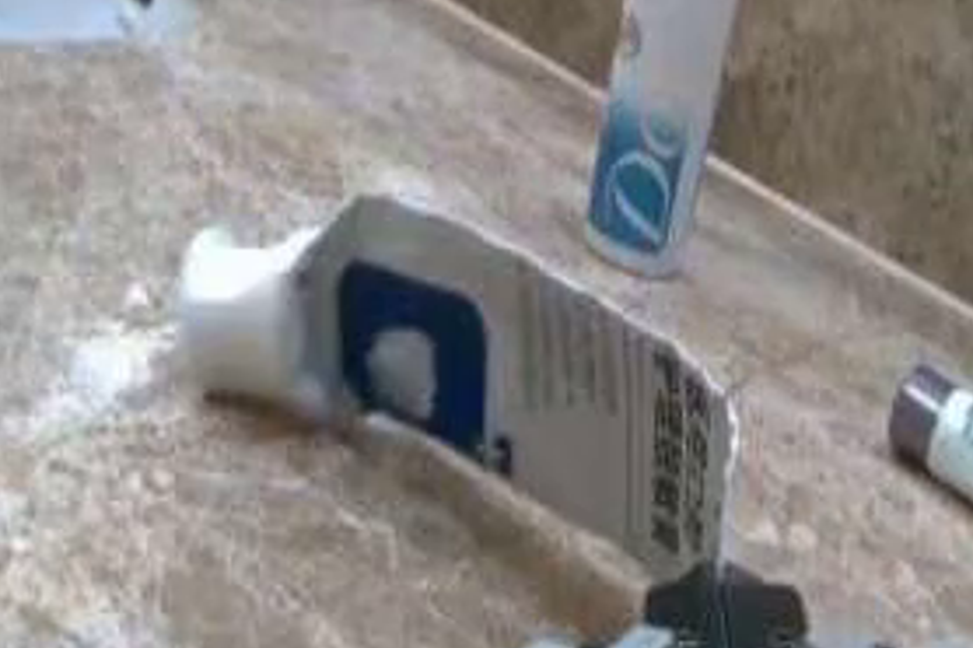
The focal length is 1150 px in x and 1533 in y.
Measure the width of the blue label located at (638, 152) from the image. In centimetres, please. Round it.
3 centimetres
